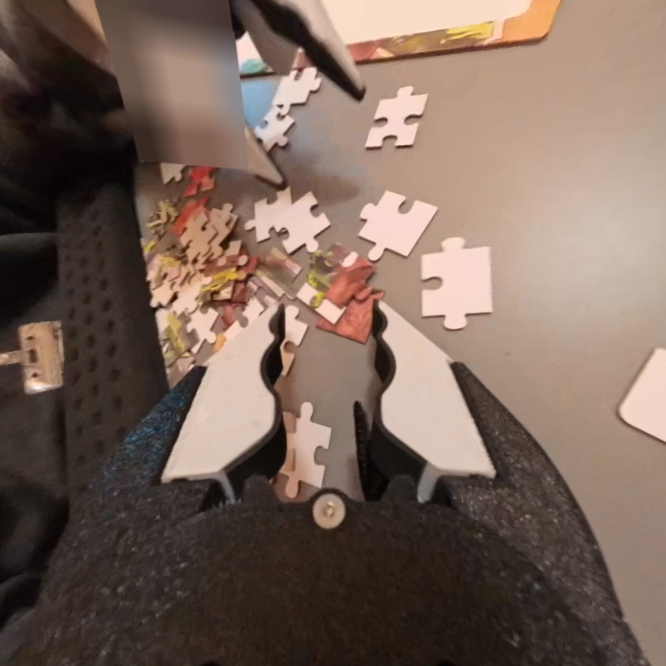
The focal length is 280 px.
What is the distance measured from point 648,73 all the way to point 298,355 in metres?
0.215

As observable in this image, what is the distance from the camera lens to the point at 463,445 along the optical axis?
0.067 metres

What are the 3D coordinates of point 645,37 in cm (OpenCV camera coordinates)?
(14.6, -13.8, 13.1)

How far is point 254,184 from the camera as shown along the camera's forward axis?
218mm

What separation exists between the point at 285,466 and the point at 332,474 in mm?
29

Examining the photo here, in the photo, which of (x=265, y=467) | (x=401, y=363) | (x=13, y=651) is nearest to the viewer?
(x=265, y=467)

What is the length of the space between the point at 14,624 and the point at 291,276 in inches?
13.83

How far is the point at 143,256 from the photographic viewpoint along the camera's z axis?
25.5 cm

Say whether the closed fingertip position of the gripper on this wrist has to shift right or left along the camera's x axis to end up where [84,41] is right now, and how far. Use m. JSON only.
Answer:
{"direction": "left", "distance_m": 0.101}

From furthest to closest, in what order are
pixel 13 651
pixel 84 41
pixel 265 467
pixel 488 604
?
1. pixel 13 651
2. pixel 84 41
3. pixel 265 467
4. pixel 488 604

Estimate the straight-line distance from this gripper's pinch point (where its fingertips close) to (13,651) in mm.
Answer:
349

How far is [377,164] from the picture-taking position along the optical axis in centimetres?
17.6

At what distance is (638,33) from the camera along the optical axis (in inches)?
5.20

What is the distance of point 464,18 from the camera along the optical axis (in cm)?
17.1

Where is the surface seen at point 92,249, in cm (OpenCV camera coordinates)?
(-22.2, -7.7, 25.7)

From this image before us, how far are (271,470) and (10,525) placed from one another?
340mm

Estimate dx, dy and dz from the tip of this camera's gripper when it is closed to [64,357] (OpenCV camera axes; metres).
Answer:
(-0.229, 0.036, 0.087)

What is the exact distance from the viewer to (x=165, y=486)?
0.194 ft

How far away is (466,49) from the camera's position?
0.168 m

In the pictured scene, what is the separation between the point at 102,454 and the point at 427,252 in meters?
0.249

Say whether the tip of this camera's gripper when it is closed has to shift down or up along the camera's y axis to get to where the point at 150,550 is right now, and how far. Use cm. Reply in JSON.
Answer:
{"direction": "down", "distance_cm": 5.1}

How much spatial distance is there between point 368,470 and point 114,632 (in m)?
0.116

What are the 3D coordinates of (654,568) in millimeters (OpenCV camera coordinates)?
(112, 82, 97)

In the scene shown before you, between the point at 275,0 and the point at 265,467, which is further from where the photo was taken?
the point at 275,0

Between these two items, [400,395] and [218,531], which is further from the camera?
[400,395]

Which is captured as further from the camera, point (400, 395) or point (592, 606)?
point (400, 395)

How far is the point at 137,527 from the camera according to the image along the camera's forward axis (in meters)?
0.053
